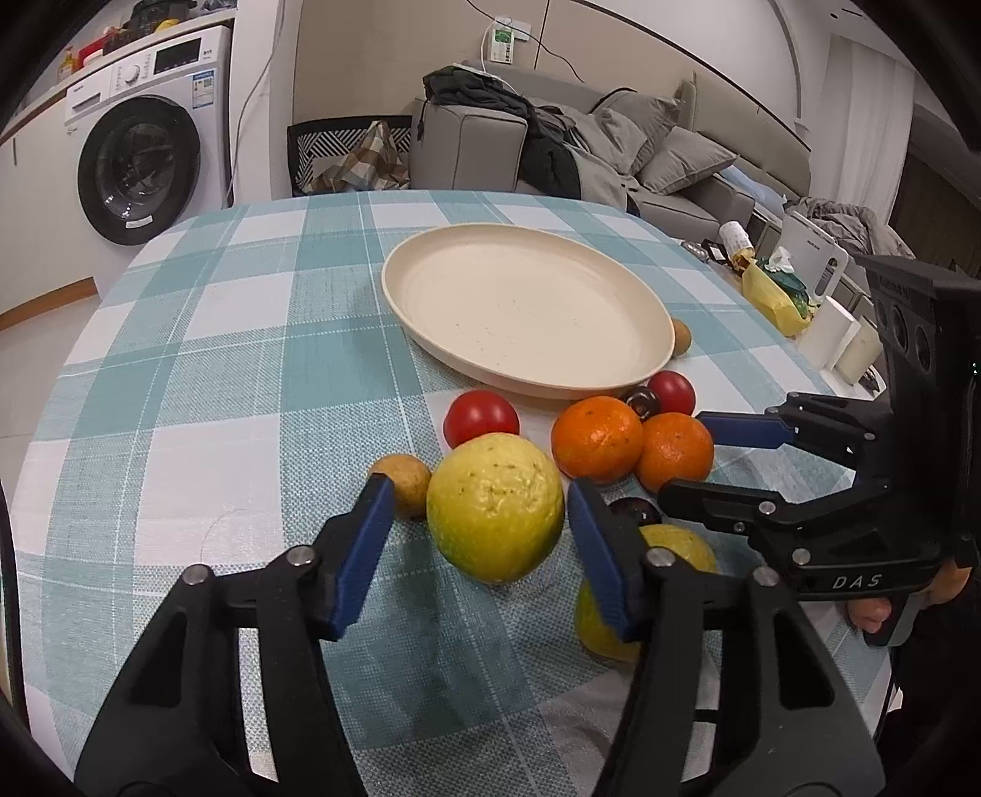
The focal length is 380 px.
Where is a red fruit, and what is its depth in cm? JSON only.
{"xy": [475, 413], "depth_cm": 15.0}
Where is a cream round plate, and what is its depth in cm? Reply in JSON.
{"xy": [526, 311], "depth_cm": 25.5}
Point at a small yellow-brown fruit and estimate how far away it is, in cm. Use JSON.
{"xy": [410, 474], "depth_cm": 13.2}
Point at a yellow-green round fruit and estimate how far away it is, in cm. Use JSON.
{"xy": [495, 507], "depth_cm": 10.4}
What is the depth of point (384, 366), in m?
0.201
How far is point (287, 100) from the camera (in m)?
0.951
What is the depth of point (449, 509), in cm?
10.7
